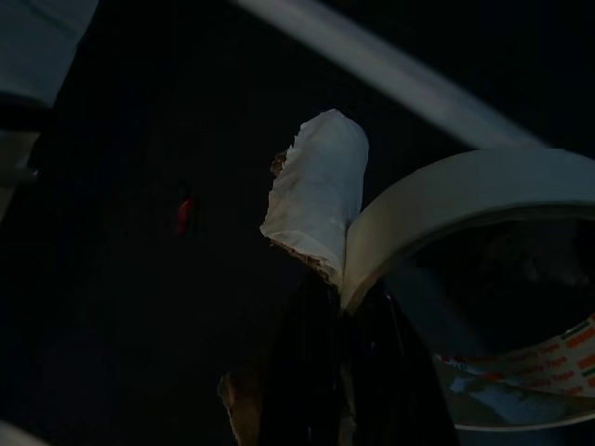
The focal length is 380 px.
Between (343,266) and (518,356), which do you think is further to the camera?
(518,356)

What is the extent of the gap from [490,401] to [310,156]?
0.291 ft

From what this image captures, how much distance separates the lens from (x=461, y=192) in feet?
0.25

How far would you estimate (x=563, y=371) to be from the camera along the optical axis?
4.33 inches

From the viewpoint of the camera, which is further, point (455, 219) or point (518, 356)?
point (518, 356)

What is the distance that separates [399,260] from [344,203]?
0.03 meters

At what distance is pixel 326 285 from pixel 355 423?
0.03m

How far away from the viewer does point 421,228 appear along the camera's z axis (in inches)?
2.91

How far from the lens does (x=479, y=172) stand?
0.256 feet

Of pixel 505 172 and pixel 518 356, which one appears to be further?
pixel 518 356

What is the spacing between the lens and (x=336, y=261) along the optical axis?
0.08m

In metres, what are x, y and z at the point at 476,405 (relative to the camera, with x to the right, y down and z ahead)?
(0.051, 0.054, 0.111)

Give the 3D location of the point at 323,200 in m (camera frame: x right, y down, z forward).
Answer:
(0.005, -0.005, 0.092)

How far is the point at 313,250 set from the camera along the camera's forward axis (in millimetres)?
83

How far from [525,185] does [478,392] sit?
0.07 m

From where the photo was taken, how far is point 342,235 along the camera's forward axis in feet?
0.29

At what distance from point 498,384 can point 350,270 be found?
0.231ft

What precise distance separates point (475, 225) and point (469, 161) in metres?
0.02

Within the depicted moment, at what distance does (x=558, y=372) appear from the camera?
0.362 ft

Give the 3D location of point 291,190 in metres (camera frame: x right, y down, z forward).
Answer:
(-0.002, -0.008, 0.092)

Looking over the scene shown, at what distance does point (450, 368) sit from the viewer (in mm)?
121
